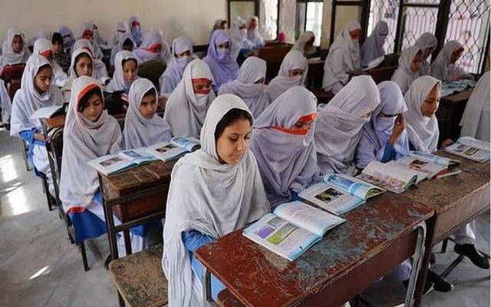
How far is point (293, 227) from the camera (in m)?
1.432
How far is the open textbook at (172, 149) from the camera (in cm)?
234.4
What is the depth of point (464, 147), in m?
2.361
